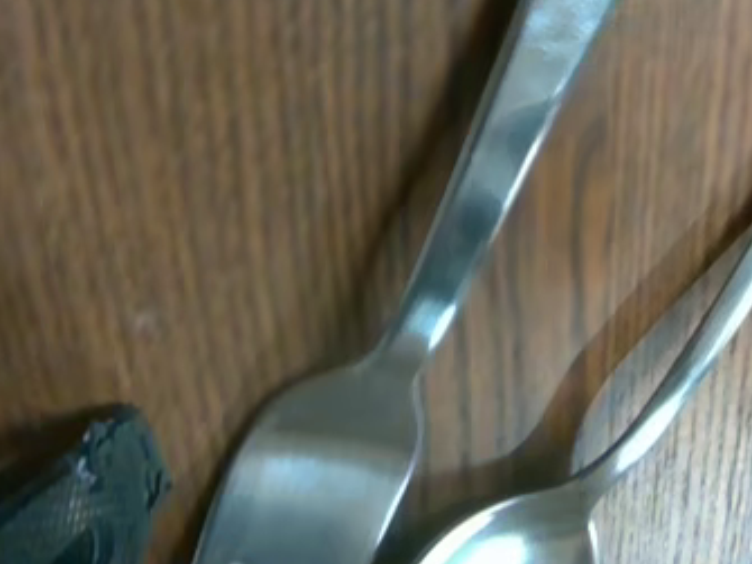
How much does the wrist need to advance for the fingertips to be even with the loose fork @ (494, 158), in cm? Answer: About 1.4 cm, forward only.
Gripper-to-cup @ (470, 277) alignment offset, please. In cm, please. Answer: I'd need a view that shows the cup, and this one doesn't.
